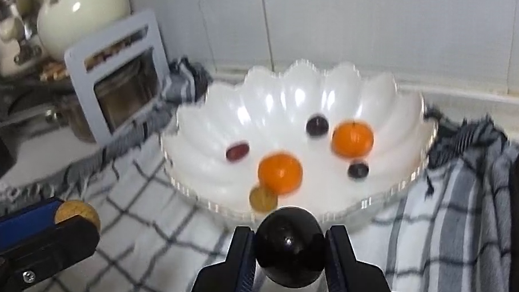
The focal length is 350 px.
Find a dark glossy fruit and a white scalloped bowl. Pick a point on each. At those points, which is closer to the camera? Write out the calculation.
Dark glossy fruit: pixel (289, 236), depth ≈ 11.3 cm
White scalloped bowl: pixel (266, 112), depth ≈ 45.8 cm
Compare the depths: 11.3 < 45.8
Answer: dark glossy fruit
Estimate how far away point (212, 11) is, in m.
0.503
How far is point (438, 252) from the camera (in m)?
0.262
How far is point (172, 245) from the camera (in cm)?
32.1
